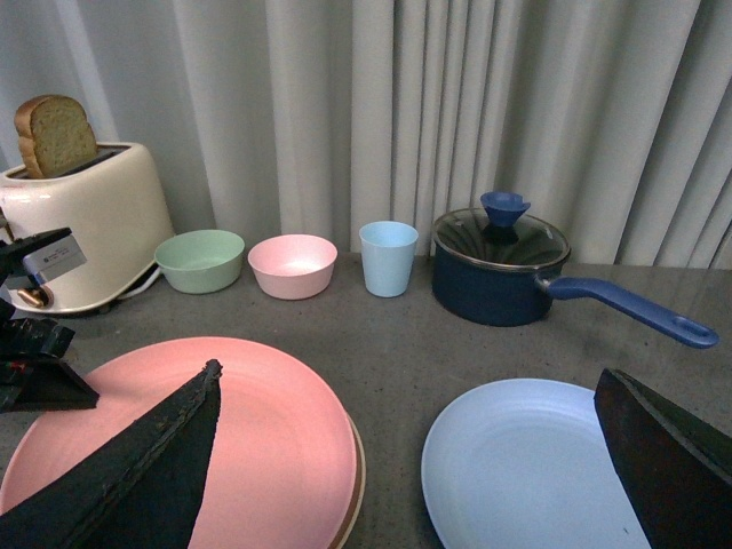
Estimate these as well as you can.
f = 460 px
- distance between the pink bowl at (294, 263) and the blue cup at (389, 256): 16cm
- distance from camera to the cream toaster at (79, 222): 50cm
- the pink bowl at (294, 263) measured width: 11cm
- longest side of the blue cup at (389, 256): 10cm
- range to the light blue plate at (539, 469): 37cm
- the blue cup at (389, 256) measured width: 6cm
